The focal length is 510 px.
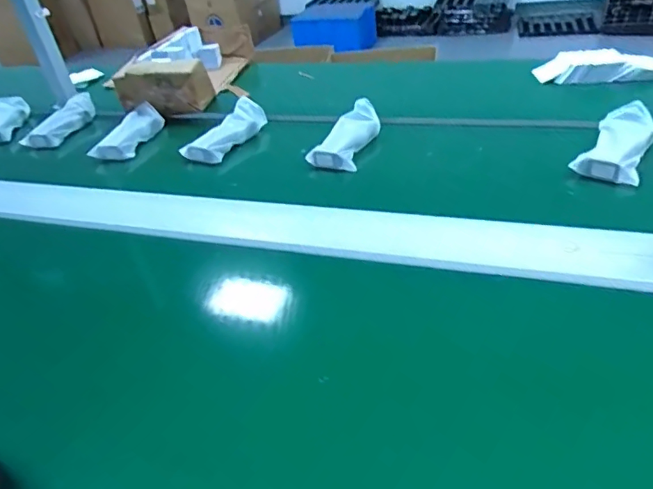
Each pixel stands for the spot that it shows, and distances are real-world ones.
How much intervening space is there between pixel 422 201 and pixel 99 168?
687 mm

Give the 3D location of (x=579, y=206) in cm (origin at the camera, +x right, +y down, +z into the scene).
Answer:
(42.6, -6.4, 85.2)

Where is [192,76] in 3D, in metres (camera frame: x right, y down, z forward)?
(-0.319, -0.399, 1.204)

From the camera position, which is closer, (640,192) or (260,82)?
(640,192)

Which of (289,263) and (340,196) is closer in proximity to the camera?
(340,196)

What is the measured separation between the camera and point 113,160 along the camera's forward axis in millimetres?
1070

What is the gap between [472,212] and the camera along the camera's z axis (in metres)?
1.019

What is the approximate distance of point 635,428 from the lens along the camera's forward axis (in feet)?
2.396

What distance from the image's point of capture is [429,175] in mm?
993

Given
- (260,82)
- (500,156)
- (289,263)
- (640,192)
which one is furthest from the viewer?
(260,82)

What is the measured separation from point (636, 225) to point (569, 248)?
21.2 cm

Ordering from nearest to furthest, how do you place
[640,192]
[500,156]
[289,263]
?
[640,192] < [500,156] < [289,263]

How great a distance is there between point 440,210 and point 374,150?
18.2 cm

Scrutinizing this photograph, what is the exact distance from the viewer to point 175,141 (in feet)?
3.623

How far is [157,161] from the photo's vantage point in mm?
1128

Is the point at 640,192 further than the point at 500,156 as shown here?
No

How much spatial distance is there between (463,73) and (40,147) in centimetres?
106.6

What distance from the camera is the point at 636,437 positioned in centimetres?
72.8

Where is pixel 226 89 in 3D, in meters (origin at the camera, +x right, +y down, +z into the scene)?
(-0.254, -0.394, 1.287)

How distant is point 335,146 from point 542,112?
594mm

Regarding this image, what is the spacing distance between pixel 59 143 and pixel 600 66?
4.107 feet

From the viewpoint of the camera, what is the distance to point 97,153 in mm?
1073

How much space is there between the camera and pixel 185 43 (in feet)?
4.622
